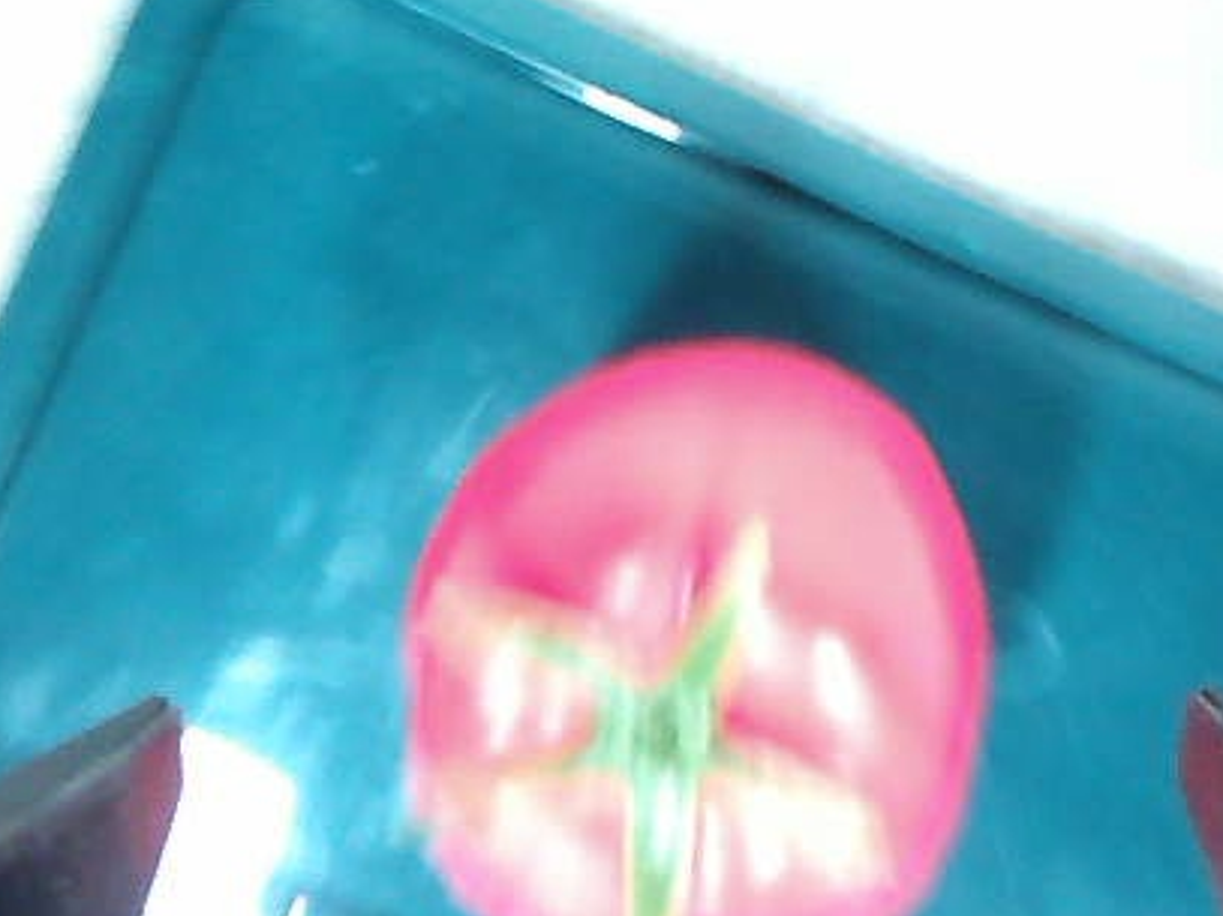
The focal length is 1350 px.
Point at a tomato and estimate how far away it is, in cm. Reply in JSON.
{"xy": [701, 641], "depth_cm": 14.7}
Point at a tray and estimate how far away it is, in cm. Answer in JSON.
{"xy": [374, 193], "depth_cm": 21.6}
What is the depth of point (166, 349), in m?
0.22
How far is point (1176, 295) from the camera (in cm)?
21.0
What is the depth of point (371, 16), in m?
0.21
